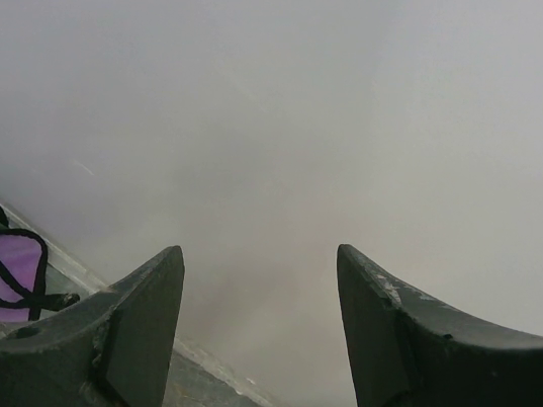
I need to know whether the purple cloth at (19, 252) is less than 30 cm from the hand's fingertips. (yes/no) -> no
